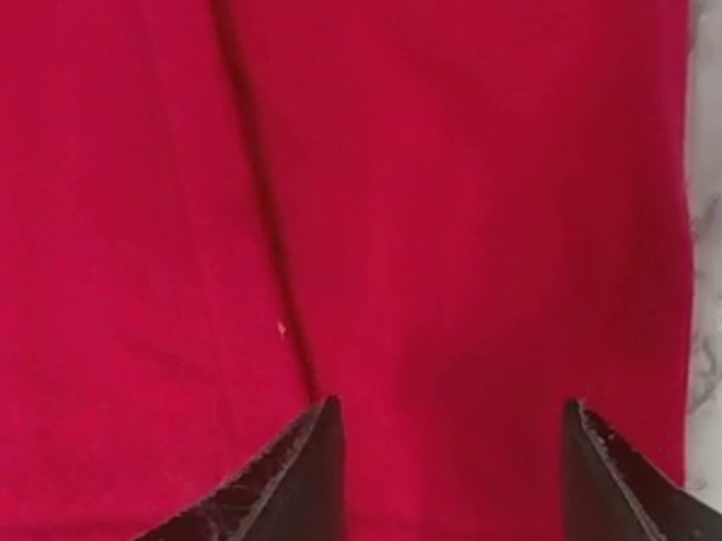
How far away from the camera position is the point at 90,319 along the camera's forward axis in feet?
0.612

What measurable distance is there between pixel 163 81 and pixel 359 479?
0.081 m

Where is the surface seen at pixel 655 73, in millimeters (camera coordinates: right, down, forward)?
(48, -32, 150)

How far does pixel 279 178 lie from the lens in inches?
6.79

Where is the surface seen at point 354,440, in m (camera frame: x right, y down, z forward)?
(-0.001, 0.032, 0.177)

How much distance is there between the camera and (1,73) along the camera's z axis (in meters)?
0.180

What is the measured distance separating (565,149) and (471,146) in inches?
0.64

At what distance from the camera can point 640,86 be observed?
151 mm

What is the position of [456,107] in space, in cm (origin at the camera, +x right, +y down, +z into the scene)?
(1.7, -2.8, 16.1)

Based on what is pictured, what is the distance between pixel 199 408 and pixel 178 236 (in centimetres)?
3.3

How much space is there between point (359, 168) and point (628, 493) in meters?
0.085

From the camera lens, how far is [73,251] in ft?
0.605

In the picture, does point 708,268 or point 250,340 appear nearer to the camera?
point 708,268

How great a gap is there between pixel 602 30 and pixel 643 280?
42mm

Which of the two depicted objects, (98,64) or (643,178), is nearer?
(643,178)

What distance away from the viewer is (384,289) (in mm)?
171

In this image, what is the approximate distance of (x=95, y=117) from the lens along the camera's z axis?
17.8 cm

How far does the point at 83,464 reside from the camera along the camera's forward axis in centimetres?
19.4

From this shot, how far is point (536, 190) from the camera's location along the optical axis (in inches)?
6.27

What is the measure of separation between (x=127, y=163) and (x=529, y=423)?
87mm

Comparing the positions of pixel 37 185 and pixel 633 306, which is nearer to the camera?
pixel 633 306
